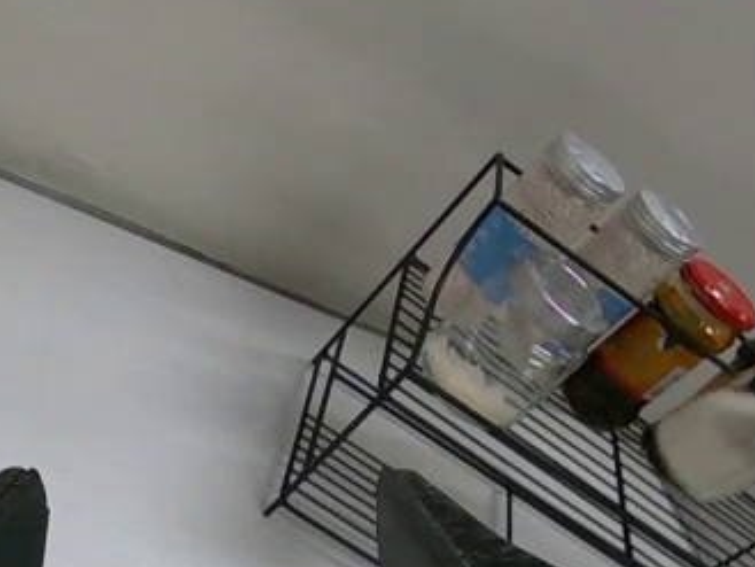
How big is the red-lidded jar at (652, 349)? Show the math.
Actual span ≈ 14.1 cm
Endpoints: (577, 410), (734, 284)
Apparent span = √((734 − 577)² + (410 − 284)²) = 201 px
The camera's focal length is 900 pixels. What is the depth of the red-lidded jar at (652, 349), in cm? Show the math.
Depth = focal length × actual span / apparent span = 900 × 14.1 / 201 = 63.1 cm
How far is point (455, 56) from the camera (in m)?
0.72
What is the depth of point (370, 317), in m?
0.91
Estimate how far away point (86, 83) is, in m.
0.71
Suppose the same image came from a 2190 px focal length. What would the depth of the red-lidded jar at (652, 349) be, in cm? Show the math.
Depth = focal length × actual span / apparent span = 2190 × 14.1 / 201 = 153.6 cm
